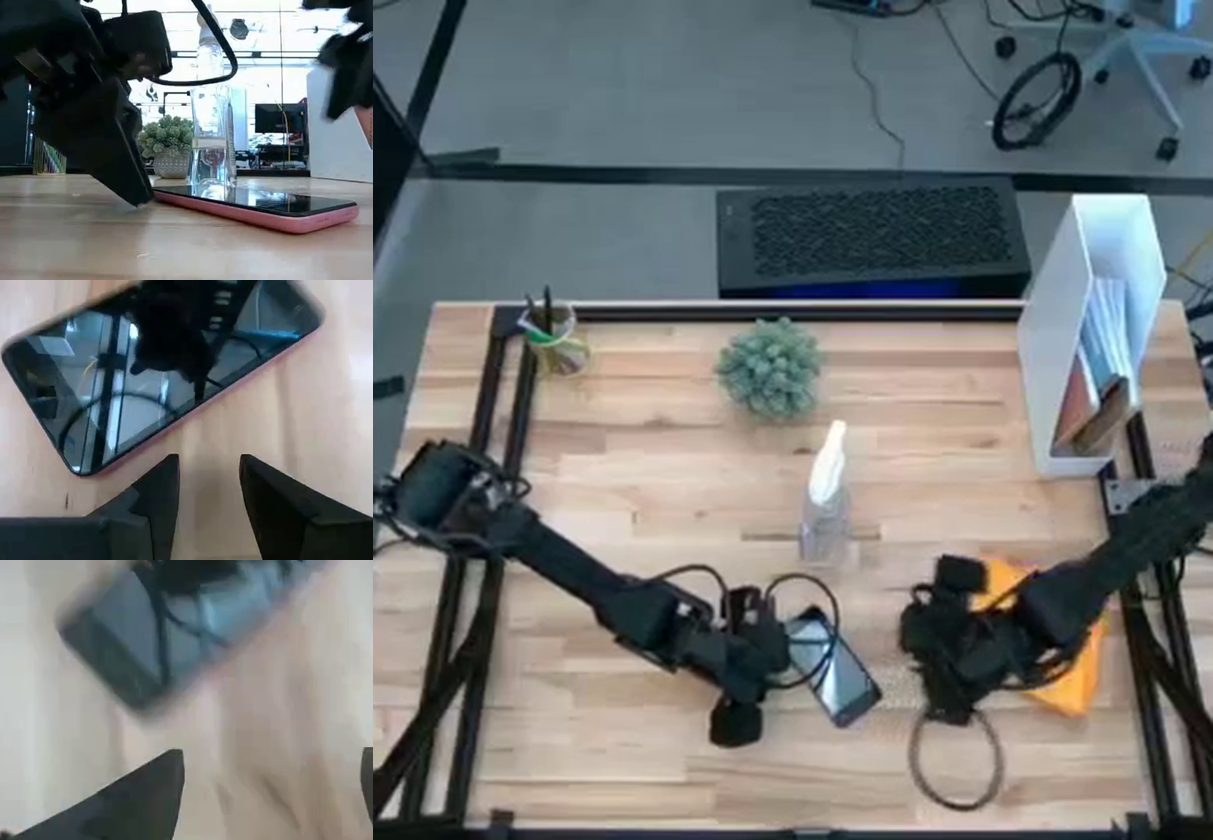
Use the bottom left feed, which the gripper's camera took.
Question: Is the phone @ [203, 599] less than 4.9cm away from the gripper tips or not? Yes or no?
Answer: no

